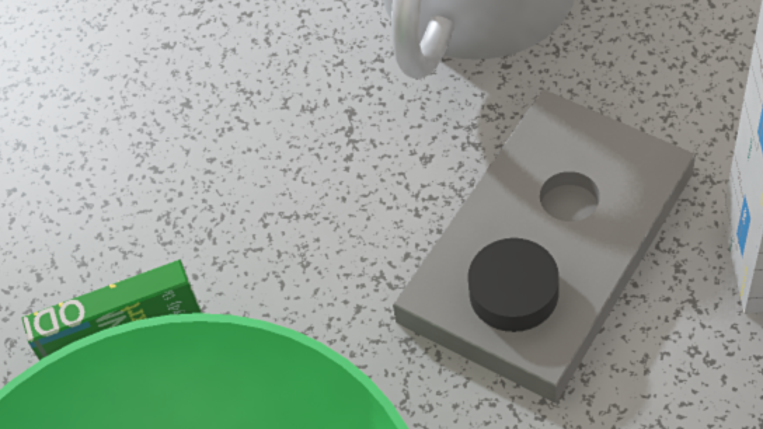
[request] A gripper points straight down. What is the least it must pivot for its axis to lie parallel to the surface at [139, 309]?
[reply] approx. 1 deg
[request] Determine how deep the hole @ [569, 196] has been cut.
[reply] approx. 9 mm
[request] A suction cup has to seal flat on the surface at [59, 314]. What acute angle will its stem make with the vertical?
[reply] approx. 0 deg
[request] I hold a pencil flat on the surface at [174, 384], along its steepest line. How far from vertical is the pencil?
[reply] approx. 34 deg
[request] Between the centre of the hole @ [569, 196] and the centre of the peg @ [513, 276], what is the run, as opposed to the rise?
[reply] approx. 44 mm
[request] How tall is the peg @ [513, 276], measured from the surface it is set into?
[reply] approx. 11 mm
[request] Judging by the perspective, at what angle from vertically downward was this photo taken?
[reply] approx. 34 deg
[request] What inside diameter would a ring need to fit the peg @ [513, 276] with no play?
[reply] approx. 31 mm
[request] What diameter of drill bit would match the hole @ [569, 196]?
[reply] approx. 22 mm
